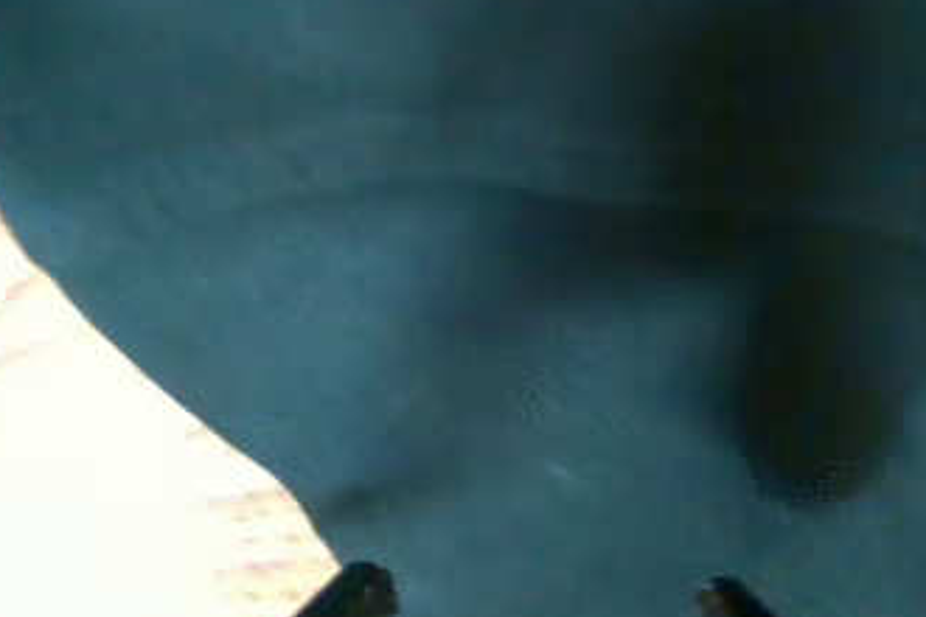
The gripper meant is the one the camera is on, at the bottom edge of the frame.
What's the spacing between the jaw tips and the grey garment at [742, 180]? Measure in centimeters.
6.3 cm

